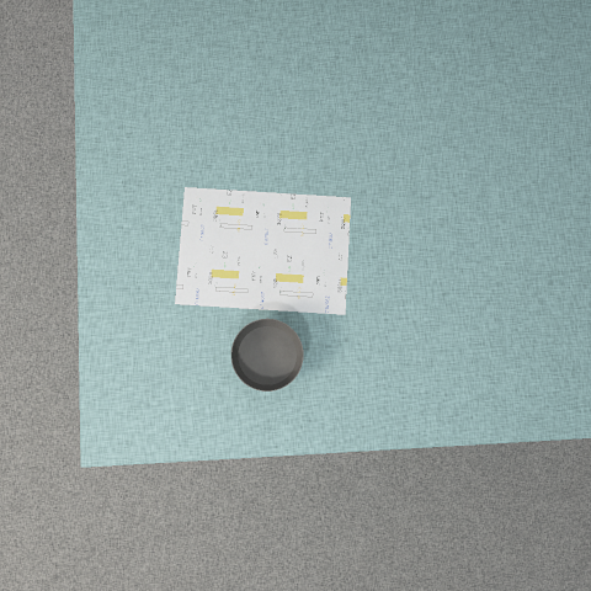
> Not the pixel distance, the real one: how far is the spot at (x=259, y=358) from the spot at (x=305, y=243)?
219 millimetres
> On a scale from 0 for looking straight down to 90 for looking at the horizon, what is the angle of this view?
7°
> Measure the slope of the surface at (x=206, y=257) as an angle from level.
0°
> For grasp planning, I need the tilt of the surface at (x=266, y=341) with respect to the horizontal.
0°
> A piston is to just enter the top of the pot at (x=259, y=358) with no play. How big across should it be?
116 millimetres
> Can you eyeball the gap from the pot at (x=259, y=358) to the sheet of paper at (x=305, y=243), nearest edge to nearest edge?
29 millimetres
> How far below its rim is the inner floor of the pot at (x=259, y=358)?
46 millimetres
